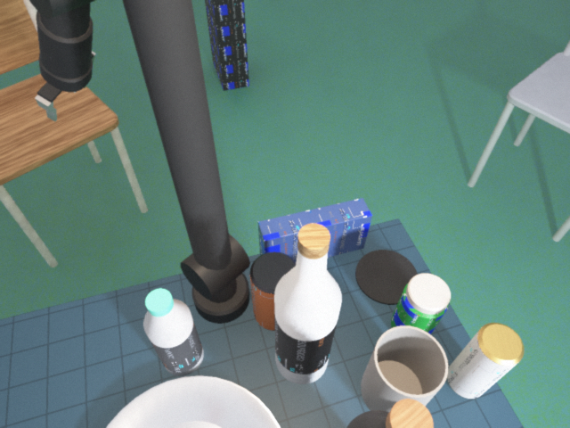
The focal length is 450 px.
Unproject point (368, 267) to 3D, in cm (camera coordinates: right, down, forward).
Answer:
(13.9, 8.8, 74.2)

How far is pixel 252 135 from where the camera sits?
2.084 m

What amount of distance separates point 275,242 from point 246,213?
1.124 meters

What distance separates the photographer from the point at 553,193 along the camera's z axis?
1.872 meters

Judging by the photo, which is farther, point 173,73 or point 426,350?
point 426,350

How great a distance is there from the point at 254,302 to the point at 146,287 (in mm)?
197

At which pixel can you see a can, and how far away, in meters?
(484, 360), 0.526 meters

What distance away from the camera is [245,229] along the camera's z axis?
5.706 ft

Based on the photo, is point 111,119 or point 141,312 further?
point 111,119

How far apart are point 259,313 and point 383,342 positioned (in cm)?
17.8

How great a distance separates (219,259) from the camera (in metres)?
0.578

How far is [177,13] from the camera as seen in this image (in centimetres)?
33.0

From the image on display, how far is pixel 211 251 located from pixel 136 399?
0.740 ft

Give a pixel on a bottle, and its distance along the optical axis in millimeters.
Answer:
(306, 309), 468 millimeters

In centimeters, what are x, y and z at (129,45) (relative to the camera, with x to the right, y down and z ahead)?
(-88.9, -96.1, 255.0)

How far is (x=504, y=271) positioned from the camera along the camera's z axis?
163.1 cm

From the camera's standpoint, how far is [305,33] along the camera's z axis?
265.4 cm

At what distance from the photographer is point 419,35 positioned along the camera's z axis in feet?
8.707

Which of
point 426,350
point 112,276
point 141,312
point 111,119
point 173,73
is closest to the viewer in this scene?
point 173,73

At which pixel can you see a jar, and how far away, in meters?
[422,303], 0.581 meters
